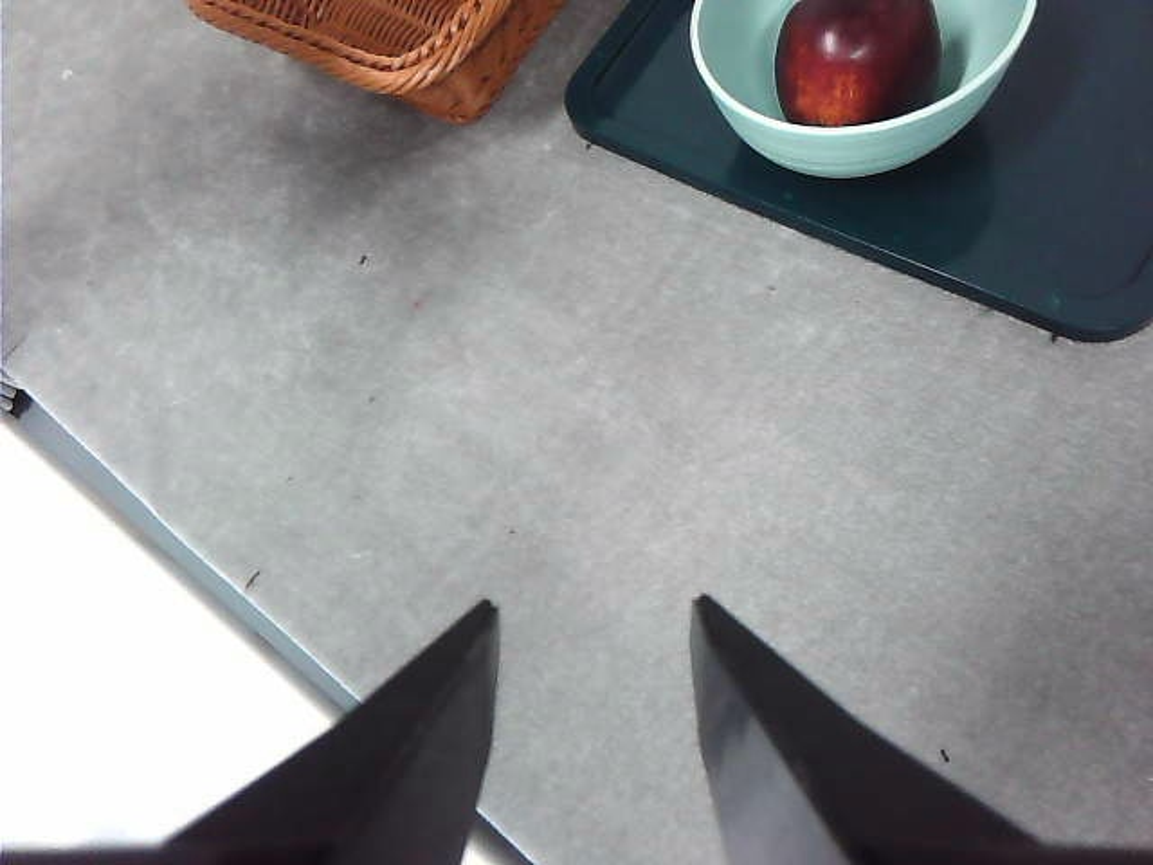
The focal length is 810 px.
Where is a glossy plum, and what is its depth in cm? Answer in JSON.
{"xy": [856, 60], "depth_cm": 29.2}
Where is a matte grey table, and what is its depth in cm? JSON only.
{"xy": [543, 453], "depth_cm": 33.0}
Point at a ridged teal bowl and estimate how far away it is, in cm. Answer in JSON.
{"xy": [847, 148], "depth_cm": 28.3}
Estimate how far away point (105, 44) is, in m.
0.527
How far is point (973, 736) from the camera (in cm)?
25.4
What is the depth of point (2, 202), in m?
0.497
